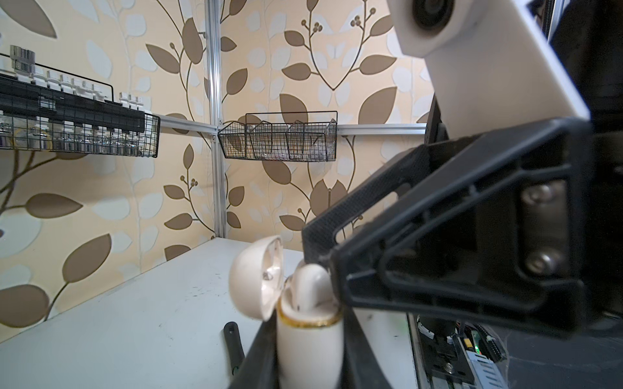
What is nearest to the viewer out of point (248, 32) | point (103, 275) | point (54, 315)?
point (54, 315)

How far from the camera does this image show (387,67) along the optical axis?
0.67m

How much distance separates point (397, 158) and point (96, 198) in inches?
27.98

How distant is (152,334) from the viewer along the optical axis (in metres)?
0.41

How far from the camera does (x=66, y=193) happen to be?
18.91 inches

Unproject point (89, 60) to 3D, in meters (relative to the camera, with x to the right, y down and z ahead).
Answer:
(-0.515, -0.292, 0.503)

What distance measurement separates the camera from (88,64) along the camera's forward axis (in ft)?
1.65

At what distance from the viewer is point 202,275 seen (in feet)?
2.02

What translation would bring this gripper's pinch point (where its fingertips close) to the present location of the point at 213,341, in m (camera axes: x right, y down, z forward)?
(-0.180, 0.203, 0.308)

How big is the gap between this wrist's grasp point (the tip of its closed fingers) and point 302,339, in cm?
3.5

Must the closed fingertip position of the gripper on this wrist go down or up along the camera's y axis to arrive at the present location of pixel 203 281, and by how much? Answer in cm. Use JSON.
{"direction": "down", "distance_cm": 16.9}

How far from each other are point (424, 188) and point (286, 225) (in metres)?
0.81

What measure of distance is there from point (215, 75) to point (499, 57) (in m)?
0.96

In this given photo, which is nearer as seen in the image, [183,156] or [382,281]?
[382,281]

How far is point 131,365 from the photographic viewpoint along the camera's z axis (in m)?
0.35

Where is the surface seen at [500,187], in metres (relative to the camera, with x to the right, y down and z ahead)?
(0.056, -0.002, 0.064)

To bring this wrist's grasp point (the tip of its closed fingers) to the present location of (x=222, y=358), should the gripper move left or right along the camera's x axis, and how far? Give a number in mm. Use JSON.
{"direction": "left", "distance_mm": 150}

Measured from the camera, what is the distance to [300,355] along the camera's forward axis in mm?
62

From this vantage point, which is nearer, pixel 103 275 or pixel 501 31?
pixel 501 31

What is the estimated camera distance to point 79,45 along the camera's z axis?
1.597ft

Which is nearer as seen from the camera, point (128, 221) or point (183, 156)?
point (128, 221)

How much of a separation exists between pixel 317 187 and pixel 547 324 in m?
0.74

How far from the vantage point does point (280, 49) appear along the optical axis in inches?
30.55

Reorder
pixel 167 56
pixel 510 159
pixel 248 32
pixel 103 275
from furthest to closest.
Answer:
pixel 248 32 > pixel 167 56 > pixel 103 275 > pixel 510 159

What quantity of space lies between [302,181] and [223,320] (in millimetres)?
490

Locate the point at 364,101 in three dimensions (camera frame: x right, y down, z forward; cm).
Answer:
(17.5, -28.2, 70.7)

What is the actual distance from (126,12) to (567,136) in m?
0.87
